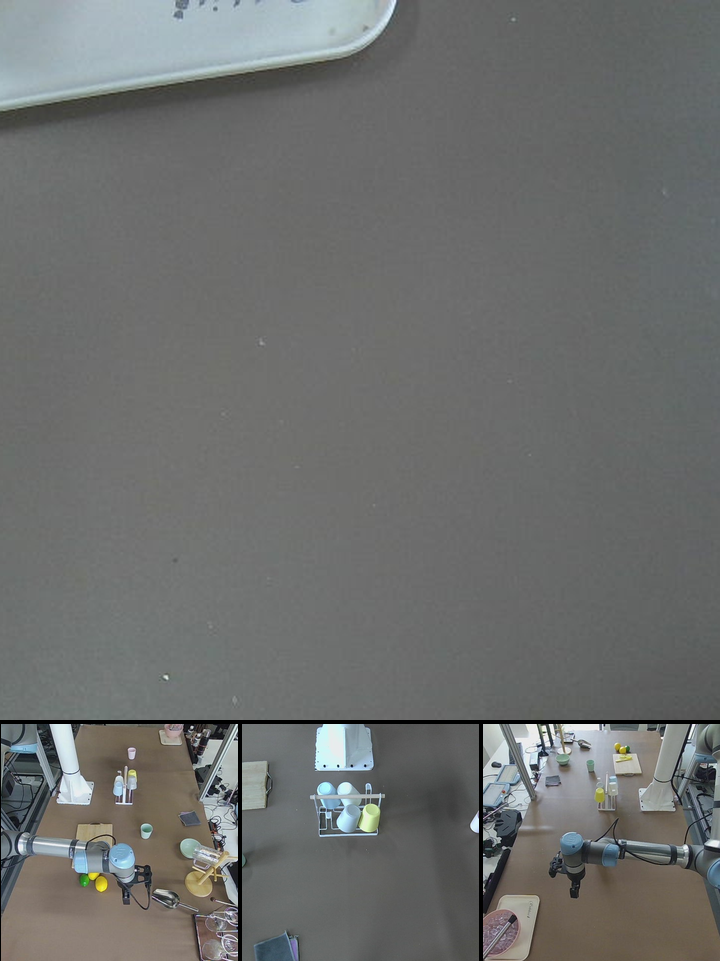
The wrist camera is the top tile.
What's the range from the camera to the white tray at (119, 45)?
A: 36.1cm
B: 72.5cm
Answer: A: 36.1cm
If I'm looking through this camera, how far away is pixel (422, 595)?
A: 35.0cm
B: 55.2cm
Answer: A: 35.0cm
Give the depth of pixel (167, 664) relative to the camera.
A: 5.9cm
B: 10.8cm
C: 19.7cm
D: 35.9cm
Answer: D: 35.9cm
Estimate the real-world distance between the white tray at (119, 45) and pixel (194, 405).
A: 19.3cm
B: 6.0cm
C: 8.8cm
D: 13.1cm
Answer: A: 19.3cm
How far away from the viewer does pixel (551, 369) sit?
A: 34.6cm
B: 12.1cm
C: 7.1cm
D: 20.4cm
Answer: A: 34.6cm
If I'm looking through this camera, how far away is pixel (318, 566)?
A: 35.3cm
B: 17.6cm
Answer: A: 35.3cm
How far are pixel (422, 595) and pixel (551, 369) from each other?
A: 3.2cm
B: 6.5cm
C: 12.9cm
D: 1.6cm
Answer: C: 12.9cm
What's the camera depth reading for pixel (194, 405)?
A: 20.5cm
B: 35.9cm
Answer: B: 35.9cm
